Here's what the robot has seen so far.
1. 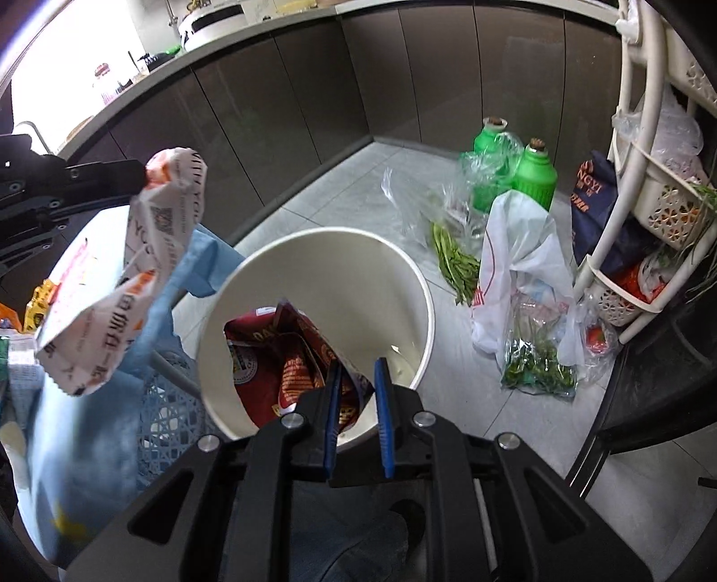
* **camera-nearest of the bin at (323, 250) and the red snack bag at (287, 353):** the red snack bag
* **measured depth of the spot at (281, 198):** 1124 millimeters
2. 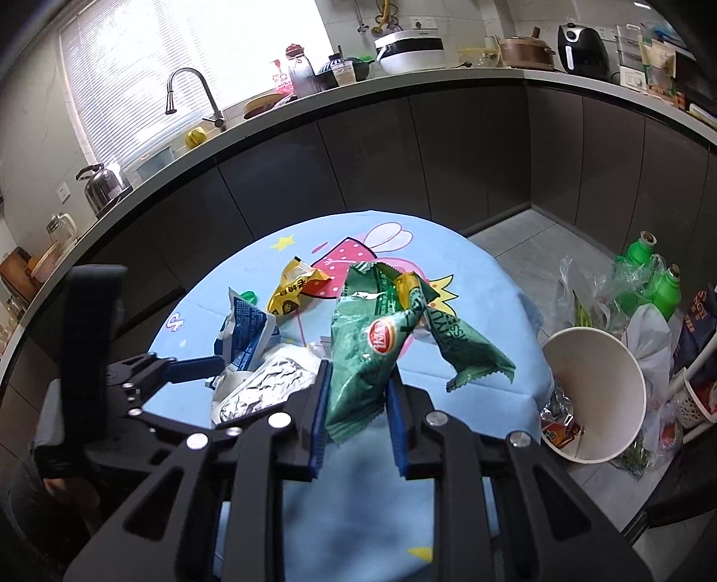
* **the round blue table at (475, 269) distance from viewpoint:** 306 millimeters
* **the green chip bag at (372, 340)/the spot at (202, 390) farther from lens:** the spot at (202, 390)
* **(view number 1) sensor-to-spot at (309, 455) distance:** 68 millimeters
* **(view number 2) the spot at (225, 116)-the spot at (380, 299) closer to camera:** the spot at (380, 299)
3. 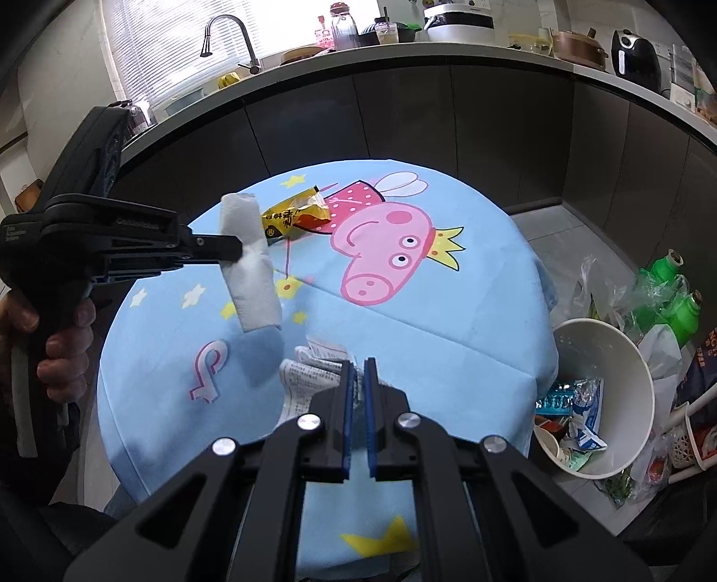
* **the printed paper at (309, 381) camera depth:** 144 millimeters
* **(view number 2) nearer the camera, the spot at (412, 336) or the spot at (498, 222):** the spot at (412, 336)
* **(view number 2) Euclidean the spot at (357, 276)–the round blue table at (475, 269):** 214 millimeters
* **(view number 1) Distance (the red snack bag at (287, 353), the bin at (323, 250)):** 148 millimeters
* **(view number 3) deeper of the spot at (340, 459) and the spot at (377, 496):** the spot at (377, 496)
